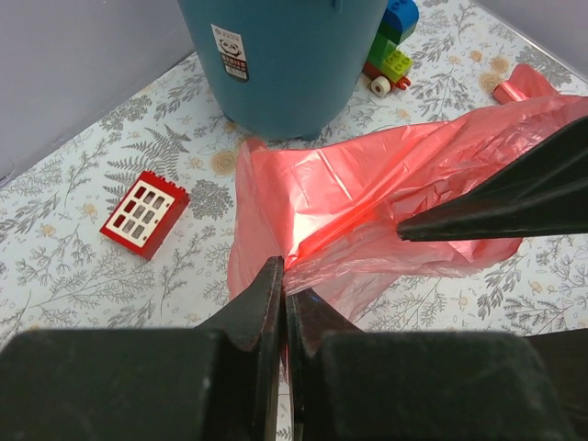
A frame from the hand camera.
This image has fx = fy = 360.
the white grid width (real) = 7.2 cm.
